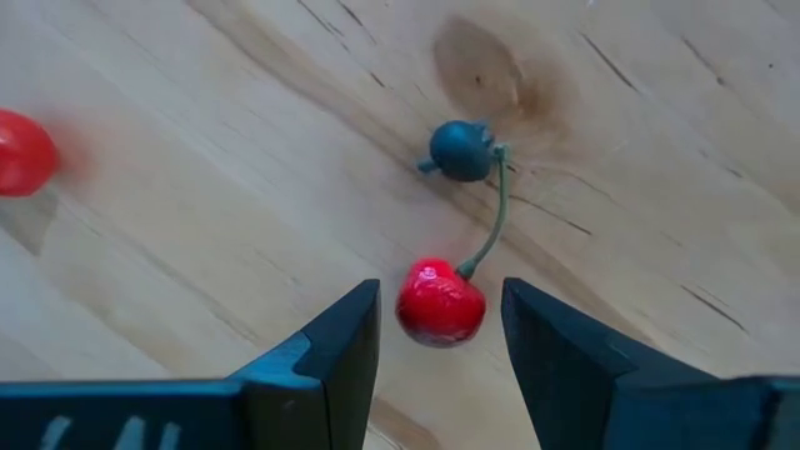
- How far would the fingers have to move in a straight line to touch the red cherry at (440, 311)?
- I'd put it at 0.4 in.
